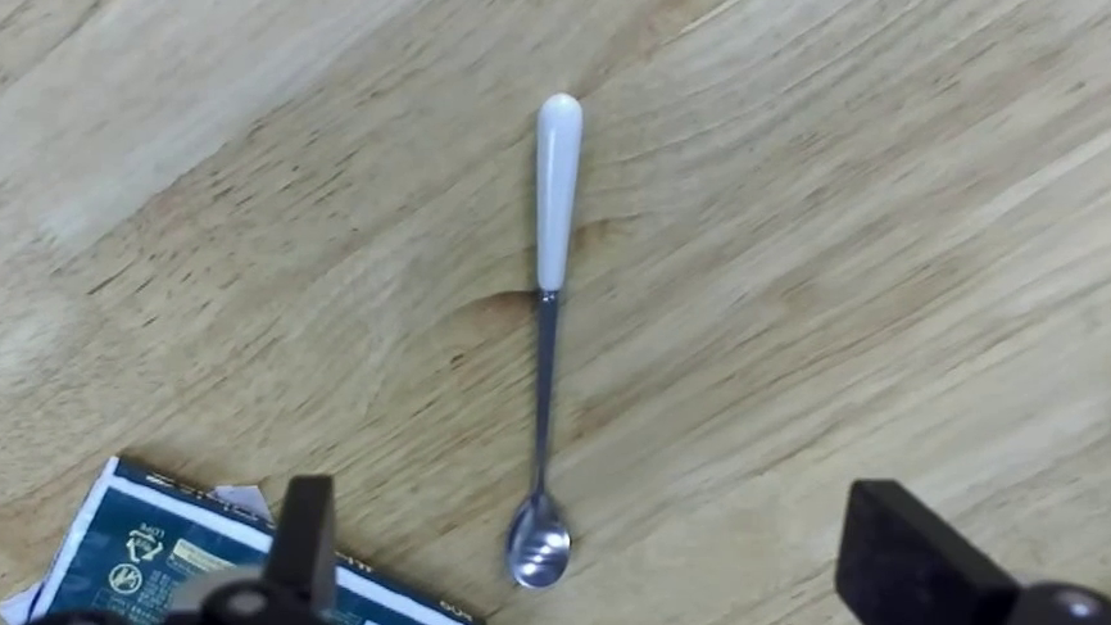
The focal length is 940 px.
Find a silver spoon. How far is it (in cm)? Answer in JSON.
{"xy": [540, 539], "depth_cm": 34.5}
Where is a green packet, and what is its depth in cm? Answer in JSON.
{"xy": [158, 533], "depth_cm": 32.7}
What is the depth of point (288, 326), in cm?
32.1
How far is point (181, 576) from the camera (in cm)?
33.1
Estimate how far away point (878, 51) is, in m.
0.28
